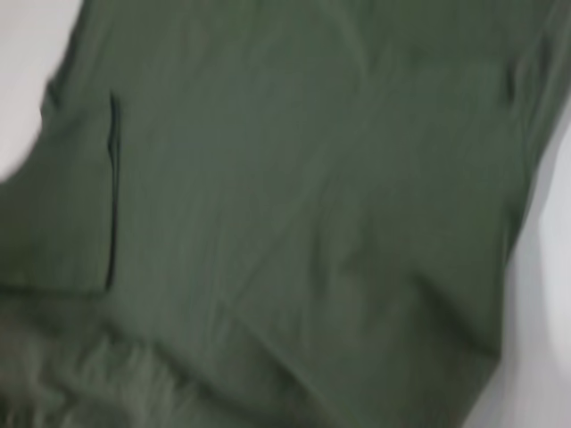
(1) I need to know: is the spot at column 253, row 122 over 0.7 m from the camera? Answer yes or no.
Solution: no
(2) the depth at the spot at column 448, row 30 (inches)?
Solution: 13 in
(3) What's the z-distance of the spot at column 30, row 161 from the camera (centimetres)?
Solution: 53 cm
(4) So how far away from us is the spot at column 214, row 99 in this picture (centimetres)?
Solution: 42 cm
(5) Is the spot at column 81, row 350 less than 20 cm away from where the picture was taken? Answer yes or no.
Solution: no
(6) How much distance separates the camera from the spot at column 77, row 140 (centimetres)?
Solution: 51 cm
